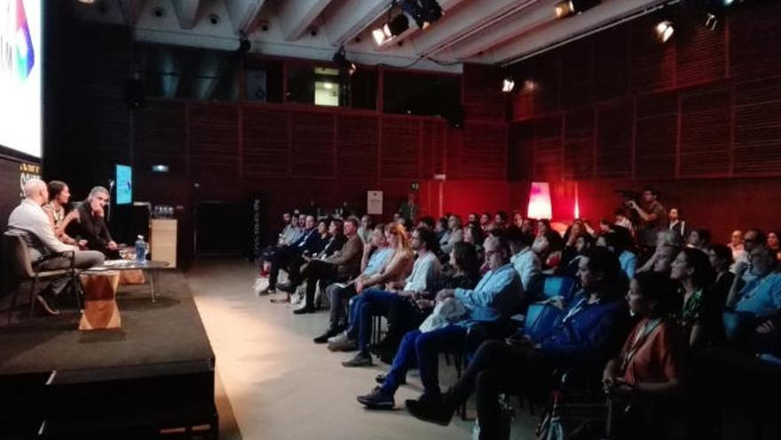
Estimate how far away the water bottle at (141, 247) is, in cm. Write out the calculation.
Endpoints: (140, 234), (141, 264)
Physical size ≈ 28.5 cm
Size in the image = sqrt((141 - 140)^2 + (264 - 234)^2) = 30 px
Focal length ≈ 580 px
Distance from the camera = focal length * physical size / size in the image = 580 * 28.5 / 30 = 551.0 cm
